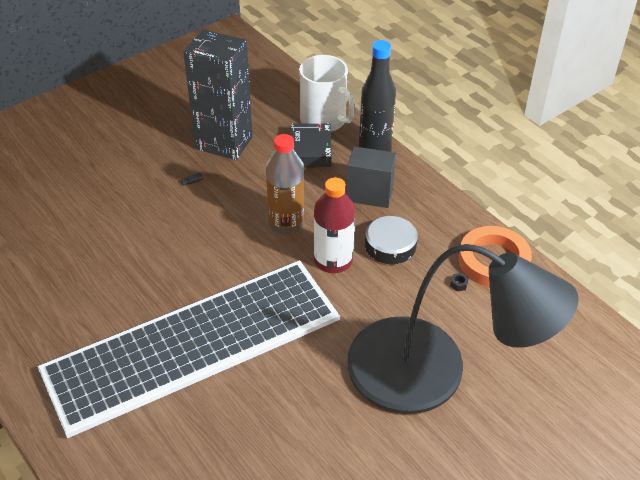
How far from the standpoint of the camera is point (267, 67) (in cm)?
186.8

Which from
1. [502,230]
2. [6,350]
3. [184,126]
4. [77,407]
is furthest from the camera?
[184,126]

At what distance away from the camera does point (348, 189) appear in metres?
1.580

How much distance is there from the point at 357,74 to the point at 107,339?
84.77 inches

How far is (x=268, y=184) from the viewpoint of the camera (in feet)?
4.871

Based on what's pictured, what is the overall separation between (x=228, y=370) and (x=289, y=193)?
306mm

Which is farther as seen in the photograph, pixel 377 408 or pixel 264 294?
pixel 264 294

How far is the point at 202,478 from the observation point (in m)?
1.237

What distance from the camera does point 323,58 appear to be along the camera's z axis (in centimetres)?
170.7

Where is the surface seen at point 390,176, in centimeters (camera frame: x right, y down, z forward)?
(11.8, -10.6, 153.7)

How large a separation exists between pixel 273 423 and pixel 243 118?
1.956ft

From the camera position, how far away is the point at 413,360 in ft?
4.429

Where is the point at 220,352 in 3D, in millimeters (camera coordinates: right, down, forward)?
(-147, 166, 1359)

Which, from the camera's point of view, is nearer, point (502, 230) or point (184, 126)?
point (502, 230)

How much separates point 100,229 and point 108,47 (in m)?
0.468

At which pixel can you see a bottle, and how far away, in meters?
(334, 228), 1.413 meters

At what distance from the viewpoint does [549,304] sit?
1.133 metres

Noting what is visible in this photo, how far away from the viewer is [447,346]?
1368 mm
